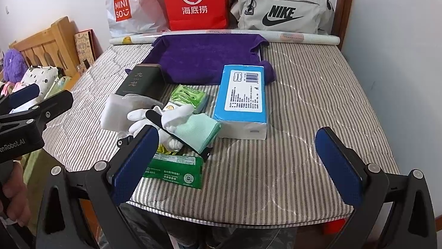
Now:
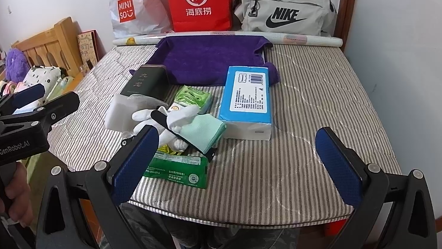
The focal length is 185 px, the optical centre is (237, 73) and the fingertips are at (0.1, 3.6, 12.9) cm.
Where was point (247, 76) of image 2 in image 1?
[242, 75]
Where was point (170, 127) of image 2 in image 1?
[165, 127]
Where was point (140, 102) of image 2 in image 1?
[135, 102]
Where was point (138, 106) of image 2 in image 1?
[134, 106]
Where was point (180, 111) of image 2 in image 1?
[175, 110]
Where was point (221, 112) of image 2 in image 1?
[215, 112]
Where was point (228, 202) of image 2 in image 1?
[223, 202]
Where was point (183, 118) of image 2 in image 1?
[178, 118]
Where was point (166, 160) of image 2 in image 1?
[161, 160]
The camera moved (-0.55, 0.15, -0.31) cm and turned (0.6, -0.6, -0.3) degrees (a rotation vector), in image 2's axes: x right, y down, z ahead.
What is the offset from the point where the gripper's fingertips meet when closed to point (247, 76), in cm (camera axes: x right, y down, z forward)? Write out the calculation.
Same point in image 1: (242, 75)
Lens distortion: small
Without the rotation = (242, 75) rotated by (-0.6, 0.6, 0.3) degrees = (244, 77)
Parallax in x = 244 − 247 = -3 px, too small to triangulate
Depth ≈ 38.4 cm
Right of the camera = (x − centre x) × depth / focal length = (247 − 237) × 38.4 / 185 = 2.1 cm
Down from the camera = (y − centre y) × depth / focal length = (76 − 73) × 38.4 / 185 = 0.6 cm
From the fingertips = (right, down, depth) − fingertips = (2.1, 0.6, 38.4) − (0.1, 3.6, 12.9) = (2.0, -3.0, 25.5) cm
Between the fingers? no
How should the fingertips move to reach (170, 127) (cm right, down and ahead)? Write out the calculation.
Same point in image 1: (165, 127)
Lens distortion: small
Without the rotation = (165, 127) rotated by (-0.6, 0.6, 0.3) degrees = (167, 129)
Parallax in x = 167 − 170 = -3 px, too small to triangulate
Depth ≈ 28.4 cm
Right of the camera ≈ -11.1 cm
Down from the camera ≈ 8.9 cm
From the fingertips = (right, down, depth) − fingertips = (-11.1, 8.9, 28.4) − (0.1, 3.6, 12.9) = (-11.2, 5.3, 15.5) cm
Between the fingers? no
